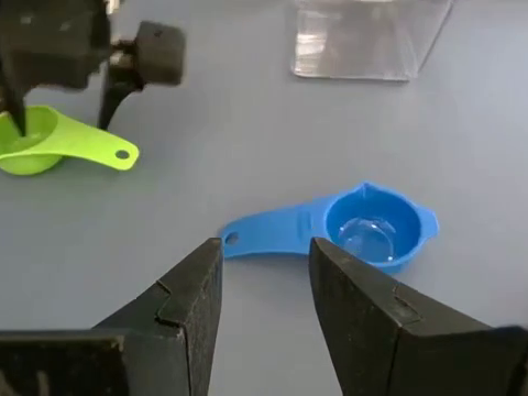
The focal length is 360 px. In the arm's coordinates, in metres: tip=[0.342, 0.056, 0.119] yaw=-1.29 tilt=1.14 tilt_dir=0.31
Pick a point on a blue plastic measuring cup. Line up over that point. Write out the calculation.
Blue plastic measuring cup: pixel (352, 229)
Going straight down, the gripper lands at: (271, 388)
Error right in the picture ≈ 0.062 m
Error up in the picture ≈ 0.098 m
Picture right, in the arm's axes = (cos(yaw), sin(yaw)) = (cos(-1.29), sin(-1.29)) = (0.277, -0.961)
Picture up, in the arm's axes = (-sin(yaw), cos(yaw)) = (0.961, 0.277)
Move = error right × picture right + error up × picture up = 0.062 × (0.277, -0.961) + 0.098 × (0.961, 0.277) = (0.111, -0.032) m
Target = tip + move = (0.342, 0.056) + (0.111, -0.032) = (0.453, 0.024) m
Length of the move = √(0.111² + (-0.032)²) = 0.116 m
Lined up before moving (within 0.02 m)? 0.116 ≥ 0.02, so no
